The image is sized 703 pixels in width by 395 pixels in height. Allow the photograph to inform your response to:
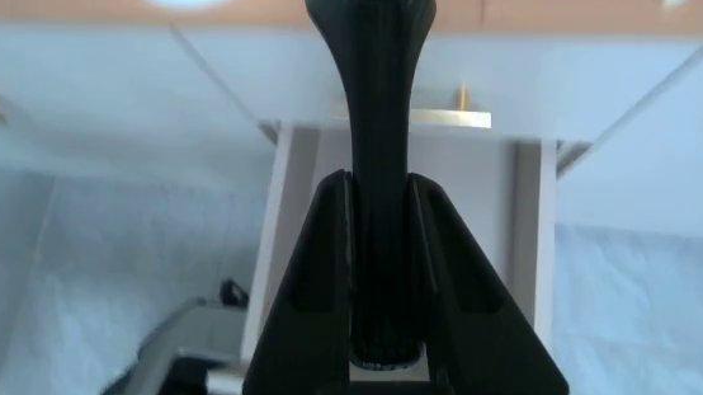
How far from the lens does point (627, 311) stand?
0.909m

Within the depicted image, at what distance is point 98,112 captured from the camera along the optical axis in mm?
510

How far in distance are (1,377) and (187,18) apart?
4.363 feet

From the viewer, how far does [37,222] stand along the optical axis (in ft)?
3.746

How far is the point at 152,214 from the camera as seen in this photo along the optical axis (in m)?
1.124

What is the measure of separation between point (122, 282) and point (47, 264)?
0.789ft

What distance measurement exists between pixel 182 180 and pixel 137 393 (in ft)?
1.377

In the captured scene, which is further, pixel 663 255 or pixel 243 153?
pixel 663 255

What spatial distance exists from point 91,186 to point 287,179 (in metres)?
0.892

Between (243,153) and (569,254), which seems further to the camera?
(569,254)

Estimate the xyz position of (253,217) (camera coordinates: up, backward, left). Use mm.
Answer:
(-54, -1084, 258)

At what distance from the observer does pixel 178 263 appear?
1094mm

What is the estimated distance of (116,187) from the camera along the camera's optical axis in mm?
1151

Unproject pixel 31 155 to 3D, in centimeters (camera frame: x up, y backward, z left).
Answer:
(8.5, -82.3, 64.7)

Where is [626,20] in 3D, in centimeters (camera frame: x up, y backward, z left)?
(10.9, -25.3, -16.9)

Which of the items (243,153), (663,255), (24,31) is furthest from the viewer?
(663,255)

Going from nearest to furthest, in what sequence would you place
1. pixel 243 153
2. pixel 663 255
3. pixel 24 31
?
pixel 24 31
pixel 243 153
pixel 663 255

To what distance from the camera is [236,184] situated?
2.666 feet

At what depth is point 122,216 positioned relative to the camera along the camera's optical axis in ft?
3.726

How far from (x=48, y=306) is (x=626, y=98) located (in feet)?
4.511

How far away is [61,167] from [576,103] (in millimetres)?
990

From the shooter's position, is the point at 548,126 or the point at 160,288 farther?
the point at 160,288

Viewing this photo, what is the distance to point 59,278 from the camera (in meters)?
1.132
